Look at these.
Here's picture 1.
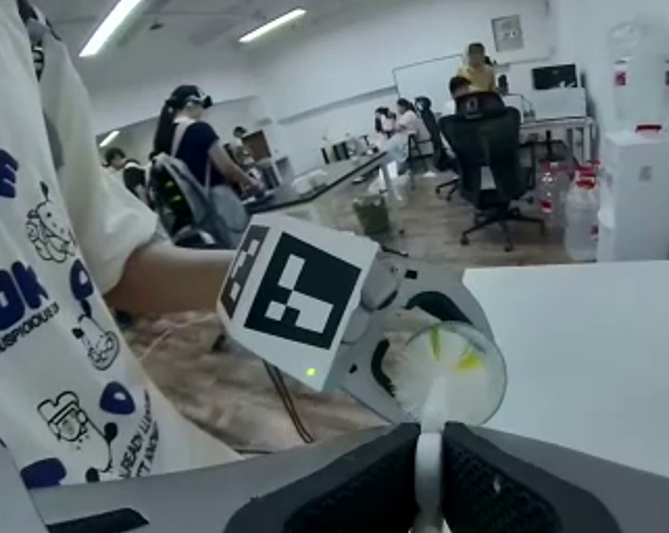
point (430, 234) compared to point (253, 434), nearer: point (253, 434)
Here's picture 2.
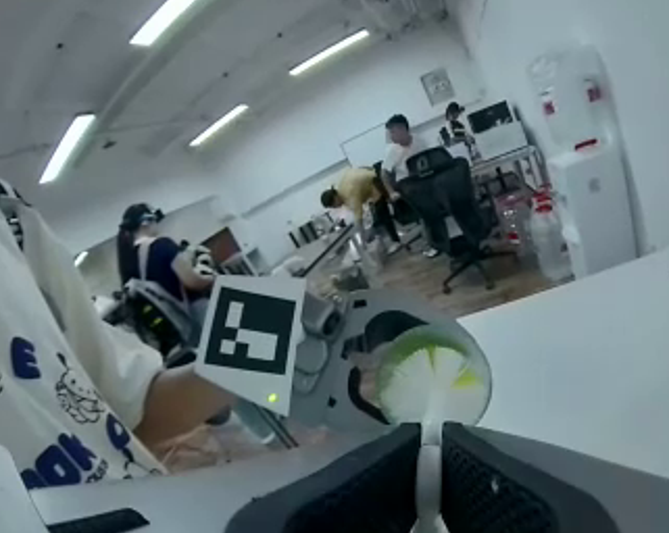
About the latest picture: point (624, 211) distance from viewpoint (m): 0.97
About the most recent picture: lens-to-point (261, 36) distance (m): 3.89
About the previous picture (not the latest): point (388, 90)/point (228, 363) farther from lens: point (388, 90)
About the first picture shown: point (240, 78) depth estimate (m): 5.52
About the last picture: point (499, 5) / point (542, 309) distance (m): 2.49
